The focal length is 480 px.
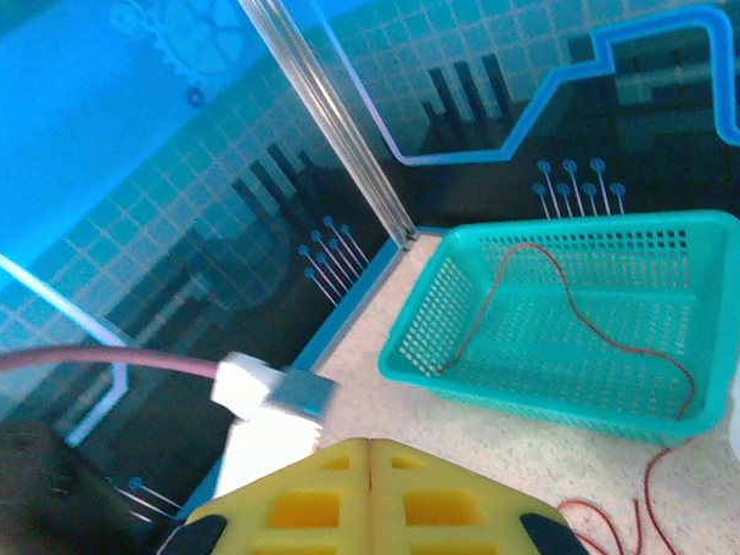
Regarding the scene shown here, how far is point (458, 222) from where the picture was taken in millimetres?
876

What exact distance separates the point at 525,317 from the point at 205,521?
2.087 ft

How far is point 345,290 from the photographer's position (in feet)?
3.007

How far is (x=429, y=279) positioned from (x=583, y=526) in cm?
33.7

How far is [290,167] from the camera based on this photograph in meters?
0.799

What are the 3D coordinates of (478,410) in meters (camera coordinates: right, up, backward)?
(0.136, -0.167, -0.594)

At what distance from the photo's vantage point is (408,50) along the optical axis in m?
0.654

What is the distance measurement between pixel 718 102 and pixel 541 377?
343 millimetres

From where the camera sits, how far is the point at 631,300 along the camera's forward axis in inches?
23.27

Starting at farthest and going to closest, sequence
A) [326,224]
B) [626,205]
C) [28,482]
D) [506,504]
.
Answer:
[326,224], [626,205], [28,482], [506,504]

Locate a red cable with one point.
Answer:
(560, 272)

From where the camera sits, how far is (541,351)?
60.5 cm

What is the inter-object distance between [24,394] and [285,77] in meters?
0.587

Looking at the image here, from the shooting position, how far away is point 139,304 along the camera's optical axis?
663mm

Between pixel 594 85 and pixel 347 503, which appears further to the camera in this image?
pixel 594 85

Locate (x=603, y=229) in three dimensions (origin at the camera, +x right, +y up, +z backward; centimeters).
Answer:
(27.7, 5.7, -56.7)

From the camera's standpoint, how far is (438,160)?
2.569 ft

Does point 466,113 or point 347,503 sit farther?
point 466,113
